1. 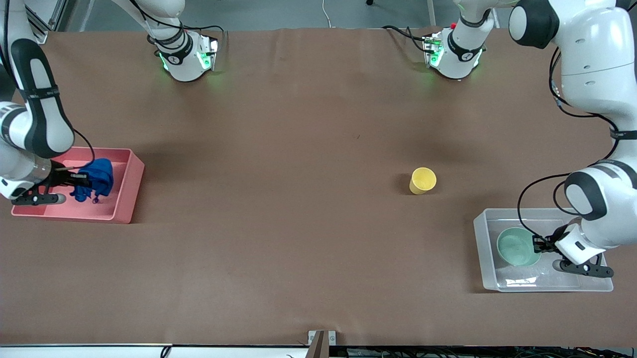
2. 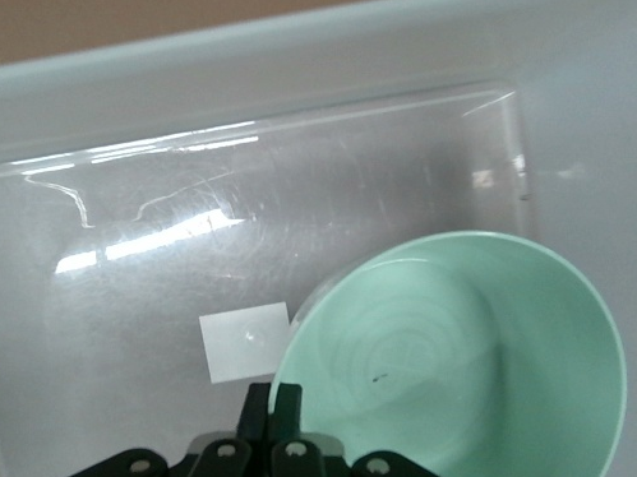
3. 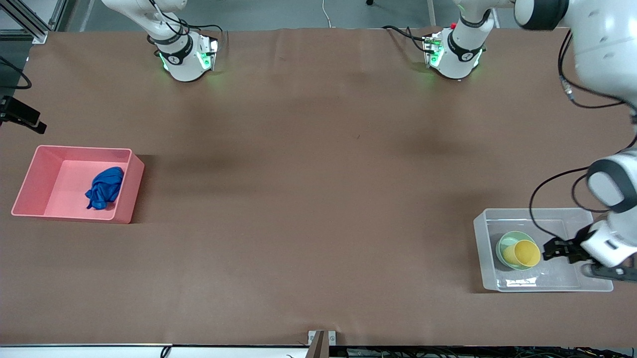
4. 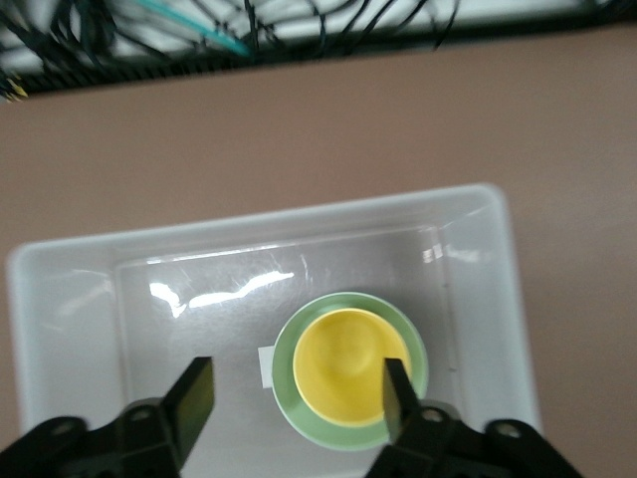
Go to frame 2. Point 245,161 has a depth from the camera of 24.4 centimetres.
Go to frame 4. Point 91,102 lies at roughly 35.4 centimetres from the camera.
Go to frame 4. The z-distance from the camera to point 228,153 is 35.1 centimetres.
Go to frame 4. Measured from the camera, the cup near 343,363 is 33.3 centimetres away.
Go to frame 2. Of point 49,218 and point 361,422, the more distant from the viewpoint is point 49,218.
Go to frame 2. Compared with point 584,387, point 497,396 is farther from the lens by 3.6 centimetres.
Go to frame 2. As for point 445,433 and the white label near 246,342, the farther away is the white label near 246,342.
